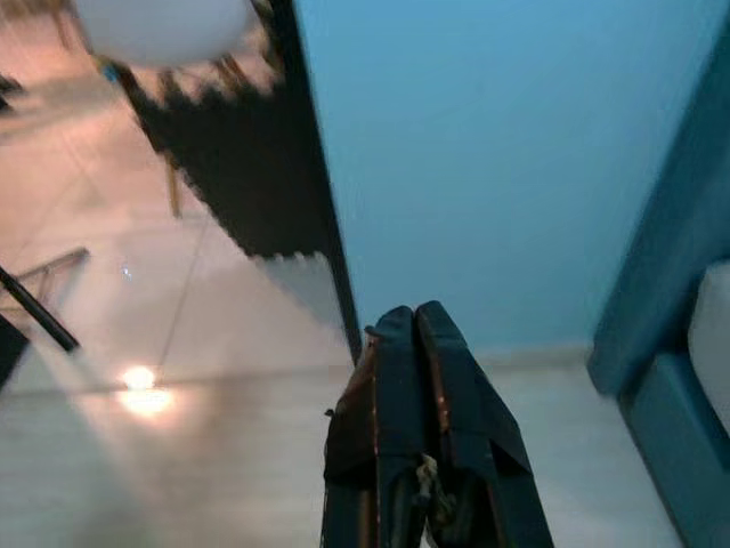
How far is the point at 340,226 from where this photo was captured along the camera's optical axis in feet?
2.066

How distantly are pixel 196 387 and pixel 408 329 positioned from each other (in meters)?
0.933

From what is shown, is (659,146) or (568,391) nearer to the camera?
(659,146)

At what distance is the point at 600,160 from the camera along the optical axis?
56.2 cm

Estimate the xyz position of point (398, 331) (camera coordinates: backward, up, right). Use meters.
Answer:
(-0.081, -0.011, 0.006)

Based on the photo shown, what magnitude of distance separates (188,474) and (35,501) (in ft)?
0.891

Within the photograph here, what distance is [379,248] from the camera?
65.8 cm

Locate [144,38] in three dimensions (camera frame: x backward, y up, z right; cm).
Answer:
(-98.1, 48.7, -47.0)

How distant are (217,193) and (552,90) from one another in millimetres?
616

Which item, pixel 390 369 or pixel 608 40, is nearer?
pixel 390 369

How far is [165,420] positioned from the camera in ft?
2.883

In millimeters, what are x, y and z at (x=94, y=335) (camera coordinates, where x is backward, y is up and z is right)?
(-1036, -153, -610)

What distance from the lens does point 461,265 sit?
685mm

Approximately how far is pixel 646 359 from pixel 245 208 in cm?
74.6

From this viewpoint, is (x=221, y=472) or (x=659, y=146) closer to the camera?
(x=659, y=146)

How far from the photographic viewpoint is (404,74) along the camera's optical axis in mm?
479

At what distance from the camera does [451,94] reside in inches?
19.52

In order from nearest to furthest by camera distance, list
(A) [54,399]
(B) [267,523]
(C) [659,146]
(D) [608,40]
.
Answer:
(D) [608,40] < (C) [659,146] < (B) [267,523] < (A) [54,399]

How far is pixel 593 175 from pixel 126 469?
0.899 metres

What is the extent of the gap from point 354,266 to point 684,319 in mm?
453

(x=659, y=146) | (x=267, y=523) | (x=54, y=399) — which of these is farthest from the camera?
(x=54, y=399)

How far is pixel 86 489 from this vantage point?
0.817m

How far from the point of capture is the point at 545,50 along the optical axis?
465 mm
